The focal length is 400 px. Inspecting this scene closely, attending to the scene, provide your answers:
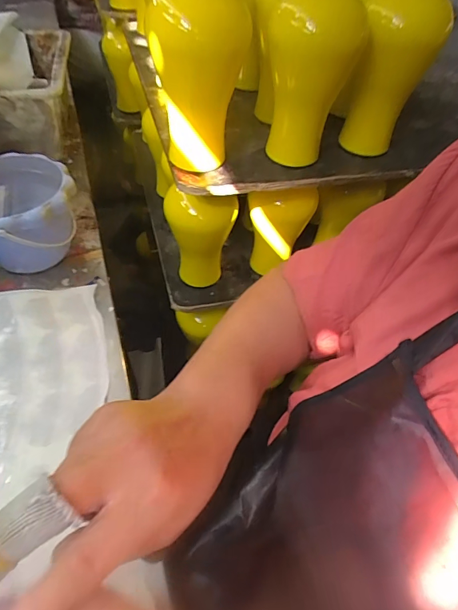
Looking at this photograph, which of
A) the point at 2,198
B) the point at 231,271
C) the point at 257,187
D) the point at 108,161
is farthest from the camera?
the point at 108,161

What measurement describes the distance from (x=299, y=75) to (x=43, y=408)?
456 millimetres

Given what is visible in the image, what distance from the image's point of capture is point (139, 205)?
1.295 meters

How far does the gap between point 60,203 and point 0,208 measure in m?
0.123

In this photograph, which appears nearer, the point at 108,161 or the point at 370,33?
the point at 370,33

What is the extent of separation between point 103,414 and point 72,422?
24.8 centimetres

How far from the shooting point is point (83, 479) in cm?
18.3

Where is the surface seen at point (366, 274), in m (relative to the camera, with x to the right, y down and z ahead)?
(0.099, -0.022, 0.292)

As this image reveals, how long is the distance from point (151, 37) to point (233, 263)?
40.2 centimetres

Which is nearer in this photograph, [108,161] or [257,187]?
[257,187]

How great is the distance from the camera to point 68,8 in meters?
1.861

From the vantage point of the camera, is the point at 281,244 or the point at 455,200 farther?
the point at 281,244

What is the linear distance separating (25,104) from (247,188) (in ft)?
1.404

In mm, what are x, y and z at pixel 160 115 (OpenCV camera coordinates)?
(-99, -274, 594)

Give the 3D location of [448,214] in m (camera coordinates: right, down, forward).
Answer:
(0.128, -0.053, 0.237)

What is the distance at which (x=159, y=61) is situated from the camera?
379 mm

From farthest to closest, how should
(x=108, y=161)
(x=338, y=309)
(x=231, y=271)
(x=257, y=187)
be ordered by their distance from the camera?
(x=108, y=161) > (x=231, y=271) > (x=257, y=187) > (x=338, y=309)

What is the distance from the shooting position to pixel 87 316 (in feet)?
1.765

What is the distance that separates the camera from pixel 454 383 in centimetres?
21.8

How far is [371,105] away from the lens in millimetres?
493

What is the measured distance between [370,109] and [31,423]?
538mm

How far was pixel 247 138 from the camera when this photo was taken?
0.594m

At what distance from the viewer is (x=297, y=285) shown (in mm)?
360
